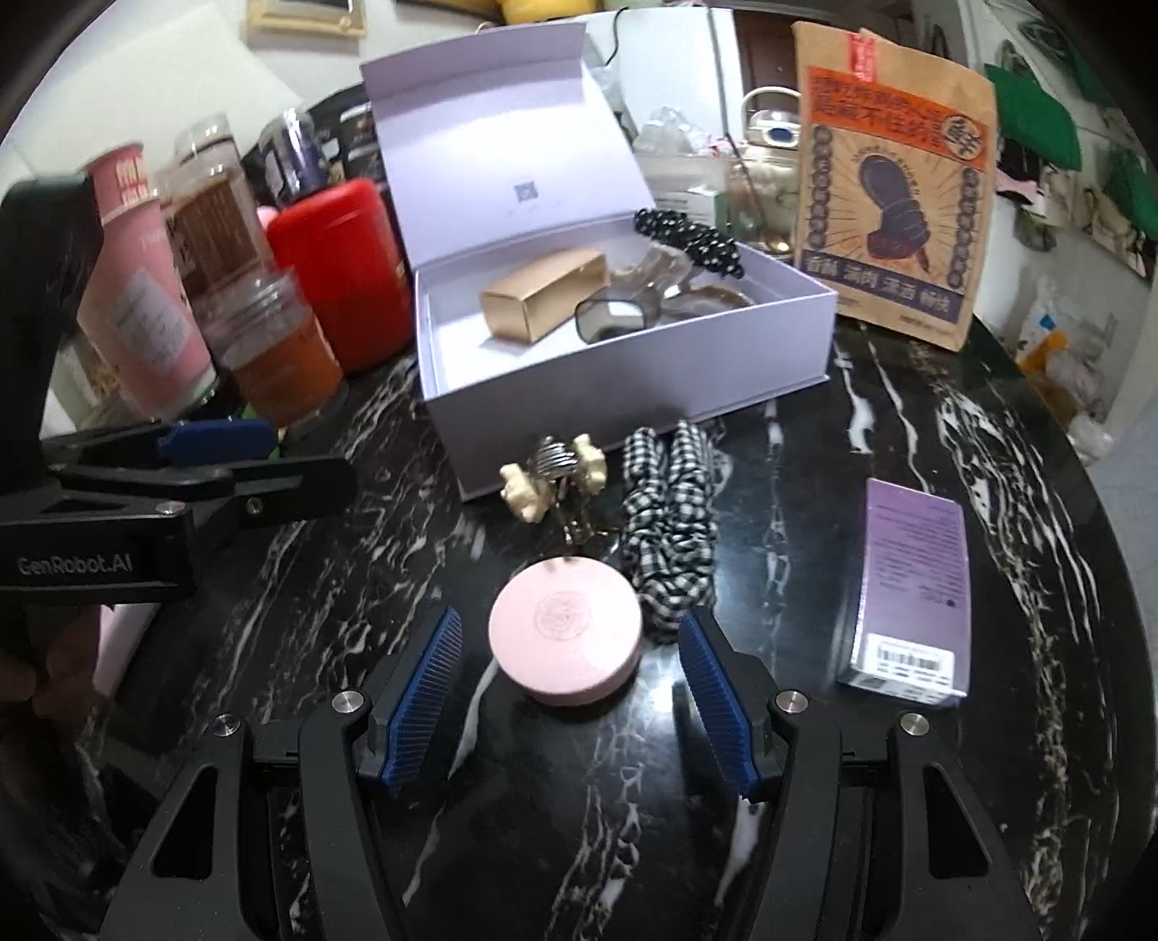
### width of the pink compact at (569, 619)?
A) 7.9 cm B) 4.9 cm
B

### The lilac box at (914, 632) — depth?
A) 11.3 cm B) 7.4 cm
A

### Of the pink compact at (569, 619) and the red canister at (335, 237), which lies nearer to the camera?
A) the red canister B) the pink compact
B

